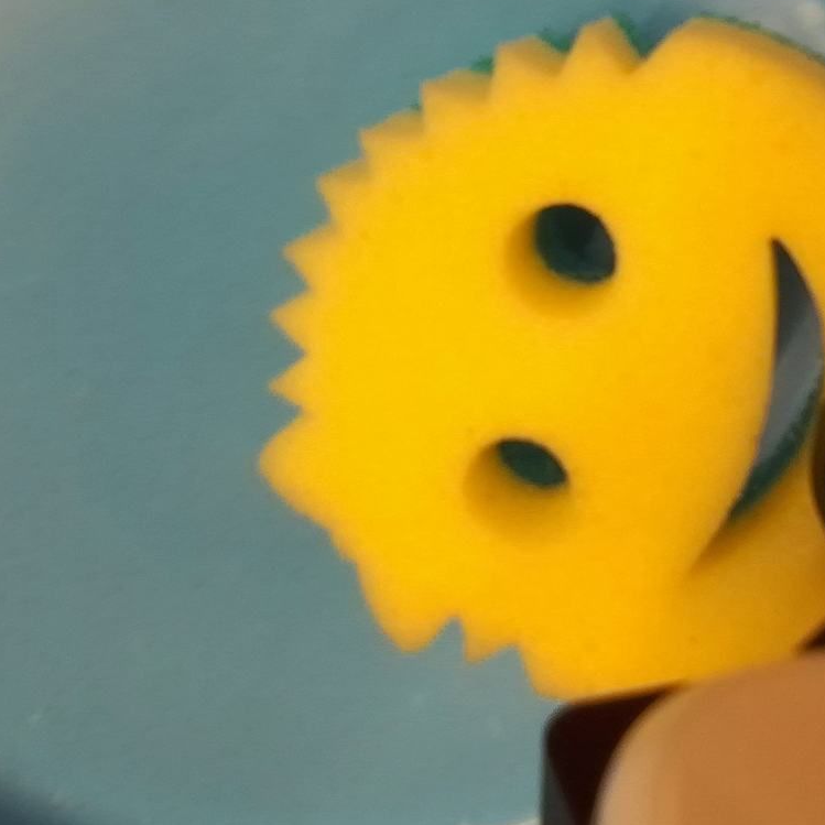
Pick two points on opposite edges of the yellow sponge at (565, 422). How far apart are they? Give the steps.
Actual size ≈ 9.7 cm
Edge pixels: (472, 654), (727, 23)
Apparent size = sqrt((727 - 472)^2 + (654 - 23)^2) = 681 px
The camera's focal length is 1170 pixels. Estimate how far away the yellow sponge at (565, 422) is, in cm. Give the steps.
Distance from the camera = focal length * actual size / apparent size = 1170 * 9.7 / 681 = 16.7 cm
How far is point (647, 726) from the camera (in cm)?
7.9
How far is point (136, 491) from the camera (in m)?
0.225
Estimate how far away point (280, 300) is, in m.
0.210
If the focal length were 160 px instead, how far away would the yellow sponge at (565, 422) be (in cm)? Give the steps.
Distance from the camera = focal length * actual size / apparent size = 160 * 9.7 / 681 = 2.3 cm
